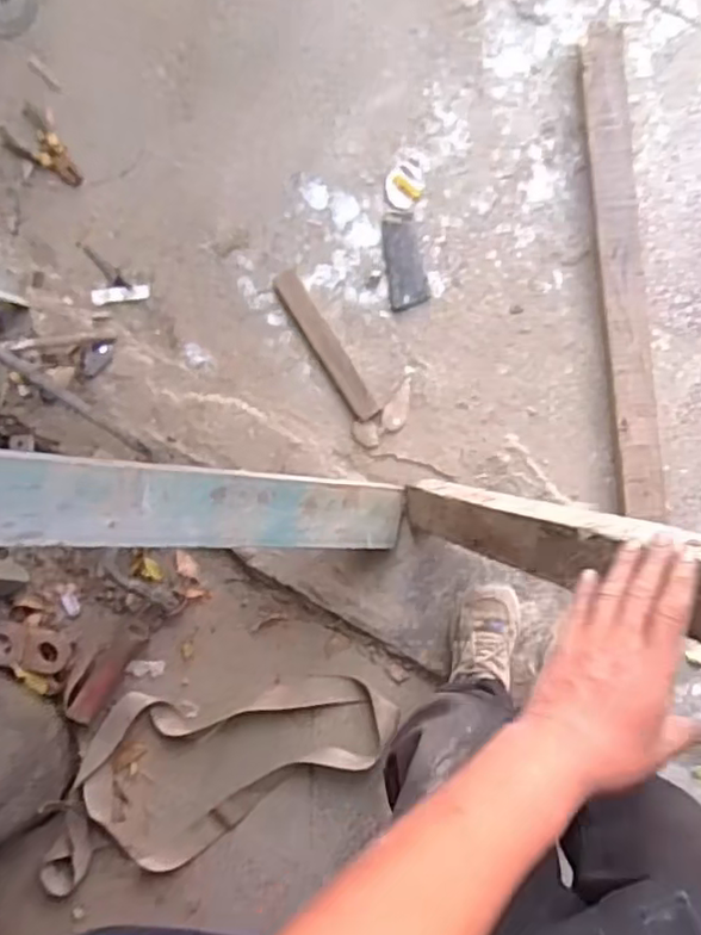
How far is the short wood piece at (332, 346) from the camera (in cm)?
122.7
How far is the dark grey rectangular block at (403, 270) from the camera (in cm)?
120.9
